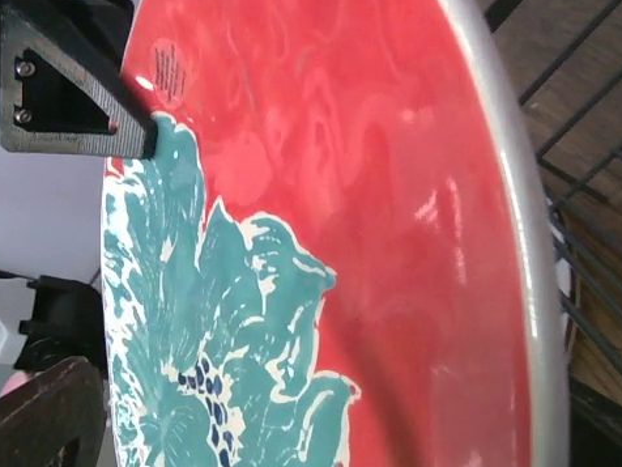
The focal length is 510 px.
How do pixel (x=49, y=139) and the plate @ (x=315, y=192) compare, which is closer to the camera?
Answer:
the plate @ (x=315, y=192)
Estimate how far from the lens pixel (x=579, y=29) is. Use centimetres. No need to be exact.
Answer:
29 cm
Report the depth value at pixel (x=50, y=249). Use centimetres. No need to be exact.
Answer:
80 cm
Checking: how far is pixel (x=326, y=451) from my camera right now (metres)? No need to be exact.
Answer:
0.11 m
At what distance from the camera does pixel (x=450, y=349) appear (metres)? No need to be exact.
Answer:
0.07 m
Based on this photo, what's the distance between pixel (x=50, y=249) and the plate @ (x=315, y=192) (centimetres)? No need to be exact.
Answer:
81 cm
